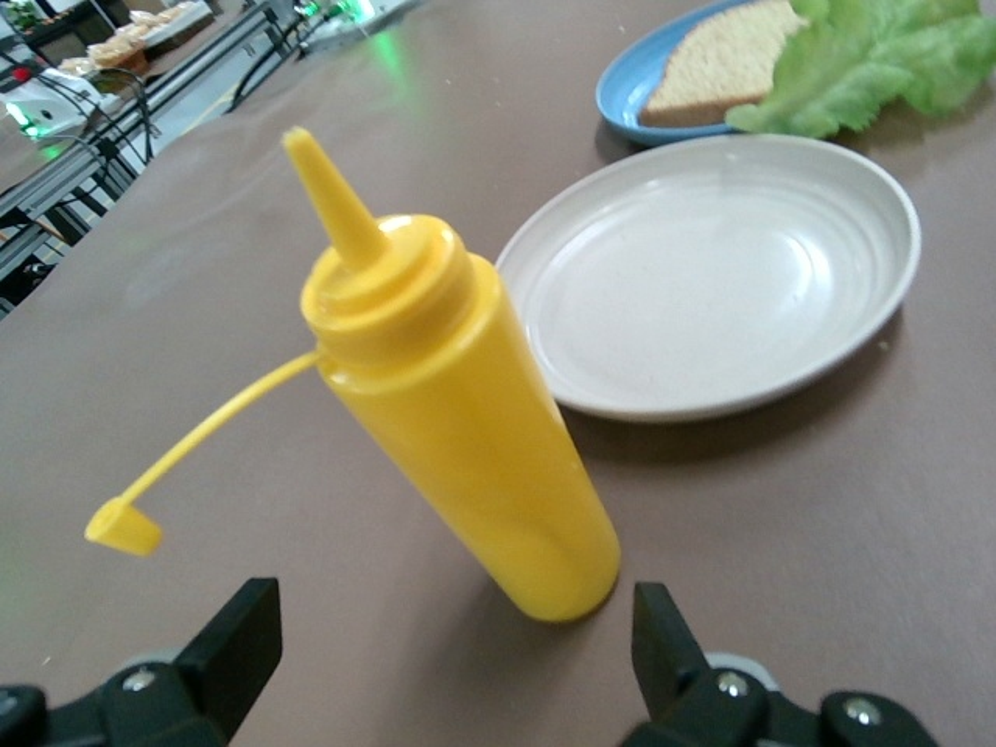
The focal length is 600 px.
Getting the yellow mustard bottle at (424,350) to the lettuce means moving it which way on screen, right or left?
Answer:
Right
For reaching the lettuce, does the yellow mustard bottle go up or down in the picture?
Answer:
Up
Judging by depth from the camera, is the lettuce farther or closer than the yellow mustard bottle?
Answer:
Farther
